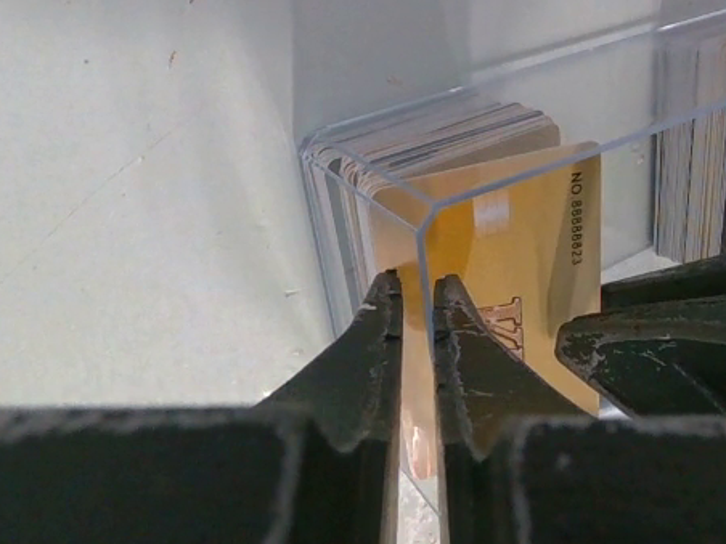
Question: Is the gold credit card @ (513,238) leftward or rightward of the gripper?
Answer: right

